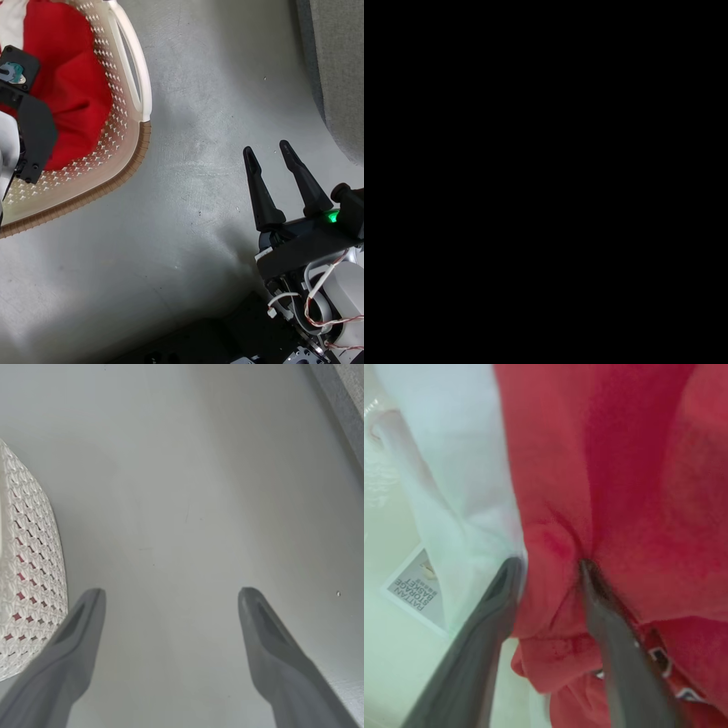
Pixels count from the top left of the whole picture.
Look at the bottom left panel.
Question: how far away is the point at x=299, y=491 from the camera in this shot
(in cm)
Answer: Approx. 31.5 centimeters

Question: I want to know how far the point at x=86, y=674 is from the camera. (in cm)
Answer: Approx. 8.8 centimeters

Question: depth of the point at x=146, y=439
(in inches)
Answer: Approx. 14.3 inches

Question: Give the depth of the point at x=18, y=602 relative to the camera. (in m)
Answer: Approx. 0.204 meters

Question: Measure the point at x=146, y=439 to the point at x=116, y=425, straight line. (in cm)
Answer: Approx. 3.9 centimeters

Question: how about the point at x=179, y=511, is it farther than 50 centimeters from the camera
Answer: No

